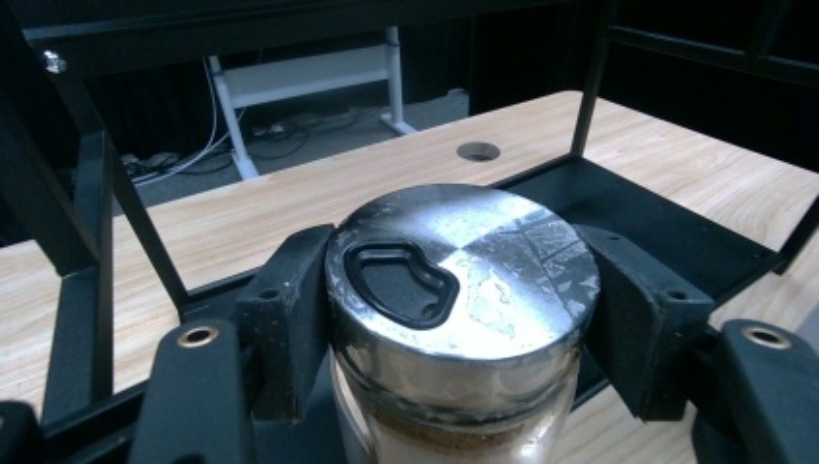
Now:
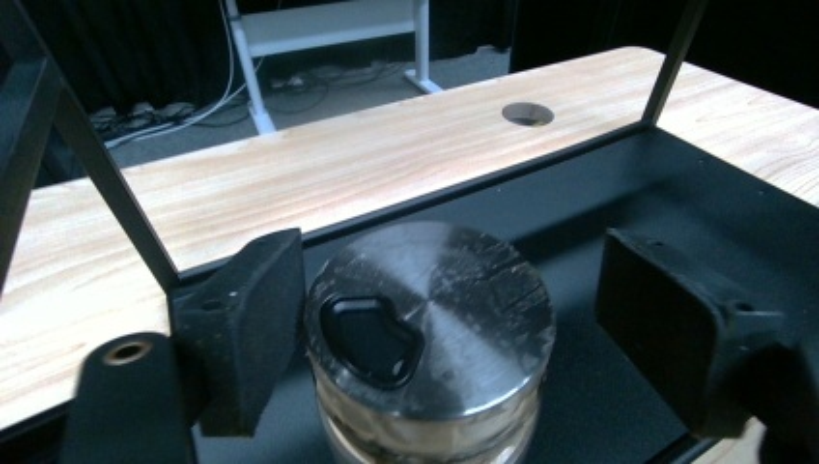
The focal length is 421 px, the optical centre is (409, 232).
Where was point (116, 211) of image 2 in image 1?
[144, 241]
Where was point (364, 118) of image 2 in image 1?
[339, 161]
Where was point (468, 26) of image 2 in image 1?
[438, 72]
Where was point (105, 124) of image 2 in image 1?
hidden
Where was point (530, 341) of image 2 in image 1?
on the gripper
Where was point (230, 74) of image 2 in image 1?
[214, 124]
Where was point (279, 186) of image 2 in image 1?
[268, 220]
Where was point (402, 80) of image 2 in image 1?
[378, 123]
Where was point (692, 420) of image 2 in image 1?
on the gripper
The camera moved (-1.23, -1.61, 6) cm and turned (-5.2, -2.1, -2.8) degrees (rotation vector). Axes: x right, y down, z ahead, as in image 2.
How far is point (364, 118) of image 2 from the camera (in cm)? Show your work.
Match in image 1: (339, 161)
Lens distortion: small
Without the rotation = (339, 161) rotated by (5.2, 2.1, 2.8) degrees = (358, 118)
Disparity in x = 358 − 364 = -6 px, too small to triangulate
Depth ≈ 40.6 cm
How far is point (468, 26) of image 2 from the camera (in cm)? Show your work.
Match in image 1: (438, 72)
Lens distortion: small
Without the rotation = (438, 72) rotated by (5.2, 2.1, 2.8) degrees = (464, 28)
Disparity in x = 464 − 468 = -4 px, too small to triangulate
Depth ≈ 212.0 cm
